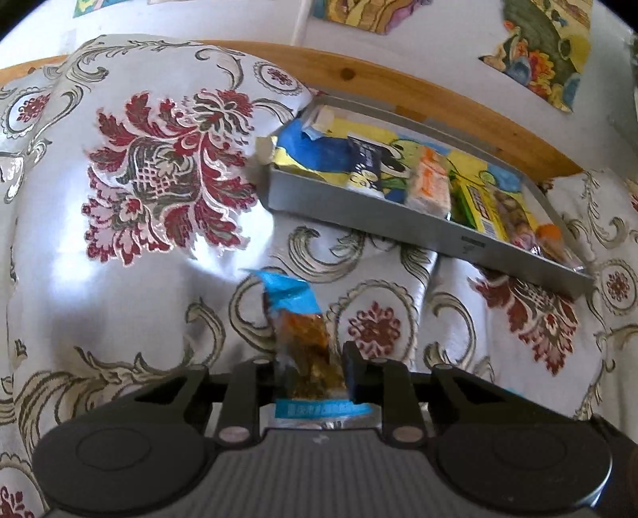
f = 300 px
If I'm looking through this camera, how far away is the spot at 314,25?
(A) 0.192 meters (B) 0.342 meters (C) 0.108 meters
B
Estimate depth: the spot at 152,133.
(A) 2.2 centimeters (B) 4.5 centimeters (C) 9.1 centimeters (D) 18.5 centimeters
D
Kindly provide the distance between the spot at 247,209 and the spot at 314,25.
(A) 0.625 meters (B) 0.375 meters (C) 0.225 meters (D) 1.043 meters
B
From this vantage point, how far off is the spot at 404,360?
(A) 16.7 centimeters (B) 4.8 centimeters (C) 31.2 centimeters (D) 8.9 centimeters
A
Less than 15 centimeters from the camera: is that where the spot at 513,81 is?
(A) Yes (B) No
B
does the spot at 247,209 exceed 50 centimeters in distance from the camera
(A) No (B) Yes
A
